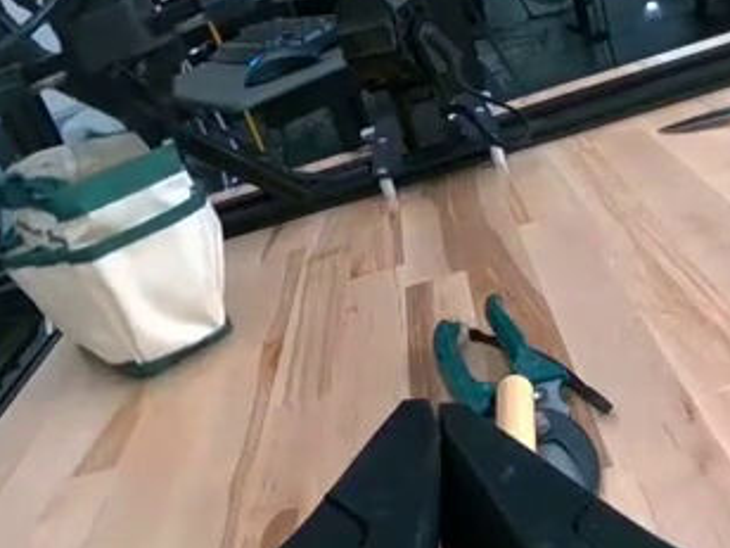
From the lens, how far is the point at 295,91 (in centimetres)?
114.7

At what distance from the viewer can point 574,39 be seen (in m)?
3.788

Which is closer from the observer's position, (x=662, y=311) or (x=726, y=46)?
(x=662, y=311)

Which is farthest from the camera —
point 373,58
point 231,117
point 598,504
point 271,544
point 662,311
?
point 231,117

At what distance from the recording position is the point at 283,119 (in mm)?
1163

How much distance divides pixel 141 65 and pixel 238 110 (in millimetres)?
656

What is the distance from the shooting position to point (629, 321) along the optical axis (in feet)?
1.371

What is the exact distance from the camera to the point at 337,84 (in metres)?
1.161

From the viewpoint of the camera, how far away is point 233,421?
0.460 metres

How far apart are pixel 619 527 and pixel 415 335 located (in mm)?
415

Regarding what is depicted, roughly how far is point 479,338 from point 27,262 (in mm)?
306

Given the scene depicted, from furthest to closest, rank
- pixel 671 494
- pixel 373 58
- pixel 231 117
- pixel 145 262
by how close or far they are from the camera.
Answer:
1. pixel 231 117
2. pixel 373 58
3. pixel 145 262
4. pixel 671 494

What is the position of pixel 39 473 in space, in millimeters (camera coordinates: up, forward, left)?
(-126, 482, 206)

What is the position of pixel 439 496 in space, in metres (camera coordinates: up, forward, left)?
(-0.023, 0.080, -0.008)

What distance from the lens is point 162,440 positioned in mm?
467

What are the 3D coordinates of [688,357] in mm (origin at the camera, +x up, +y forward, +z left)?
(-41, 374, -160)

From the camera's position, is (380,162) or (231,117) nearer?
(380,162)

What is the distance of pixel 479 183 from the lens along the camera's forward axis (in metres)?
0.679

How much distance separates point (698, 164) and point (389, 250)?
241mm

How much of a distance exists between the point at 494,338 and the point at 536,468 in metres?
0.368

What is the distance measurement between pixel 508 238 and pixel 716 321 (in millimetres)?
193

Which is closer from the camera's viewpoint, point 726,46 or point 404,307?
point 404,307

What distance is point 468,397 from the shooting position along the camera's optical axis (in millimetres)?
382
